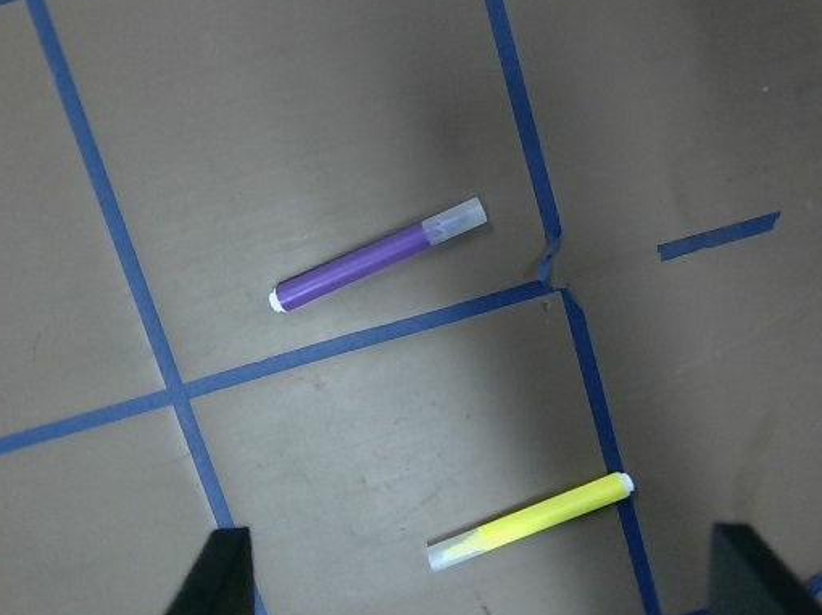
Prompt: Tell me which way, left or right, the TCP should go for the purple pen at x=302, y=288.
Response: Left.

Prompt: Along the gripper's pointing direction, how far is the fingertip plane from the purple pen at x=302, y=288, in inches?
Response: Approximately 10.5 in.

